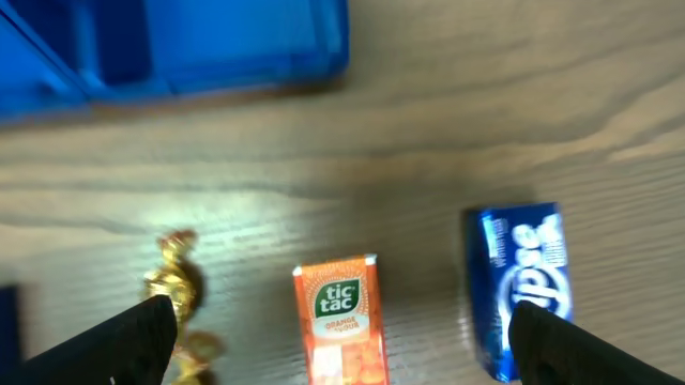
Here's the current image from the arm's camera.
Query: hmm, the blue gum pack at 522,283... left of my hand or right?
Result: Right
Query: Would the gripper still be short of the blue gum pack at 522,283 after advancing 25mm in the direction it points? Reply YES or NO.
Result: YES
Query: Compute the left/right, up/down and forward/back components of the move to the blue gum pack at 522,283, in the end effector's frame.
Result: Right by 78mm / down by 27mm / forward by 51mm
